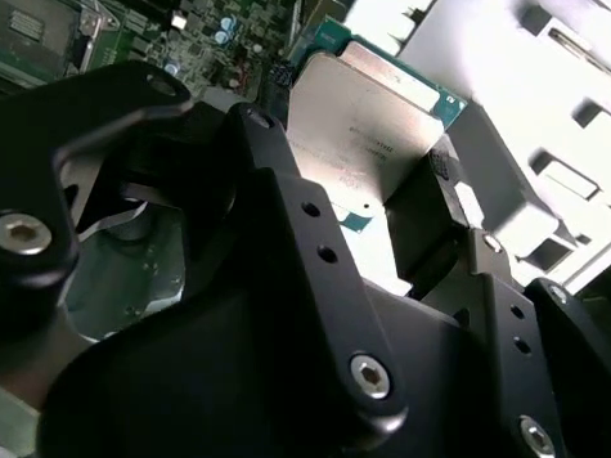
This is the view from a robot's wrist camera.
- distance camera to the spot at pixel [409, 385] (inches): 3
- distant one of the spot at pixel [461, 19], the spot at pixel [444, 112]: spot at pixel [461, 19]
- the spot at pixel [41, 216] z distance from camera (inches): 3
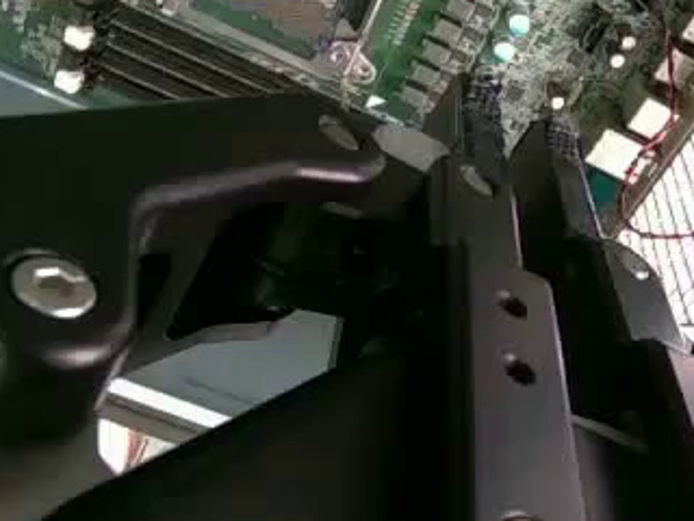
- distance camera to the spot at pixel [556, 463] (inches): 3
- distant one of the spot at pixel [593, 46], the spot at pixel [50, 446]: spot at pixel [593, 46]
- the spot at pixel [109, 246] z distance from camera (inches): 3
